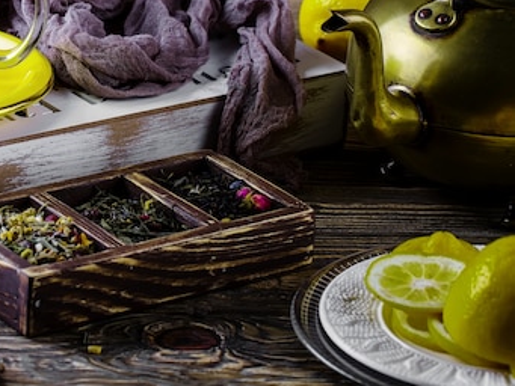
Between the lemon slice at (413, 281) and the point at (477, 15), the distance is one hundred eighty-six millimetres.
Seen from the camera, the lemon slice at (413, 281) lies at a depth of one thousand nine millimetres.
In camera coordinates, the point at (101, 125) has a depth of one thousand one hundred sixty-nine millimetres.
